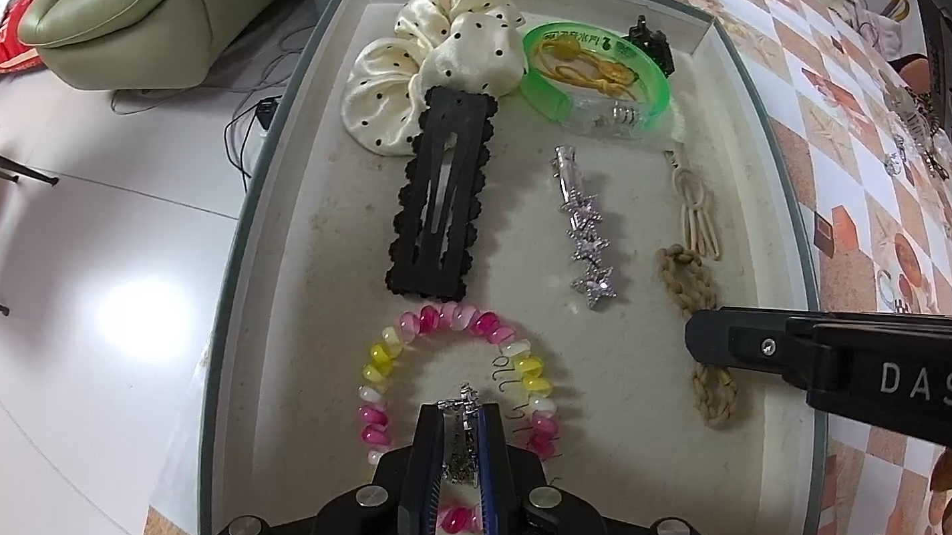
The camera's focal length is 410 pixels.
Planning a pinch grasp on the black snap clip seen at column 441, row 202: how wide is it? Answer: 2.8cm
Let me check the distance from the dotted cream scrunchie seen at column 431, row 55 to the black snap clip seen at column 441, row 202. Answer: 5.8cm
For the shallow grey-rimmed tray seen at column 244, row 256 and the silver star clip seen at column 585, row 236, whose distance to the camera is larger? Answer: the silver star clip
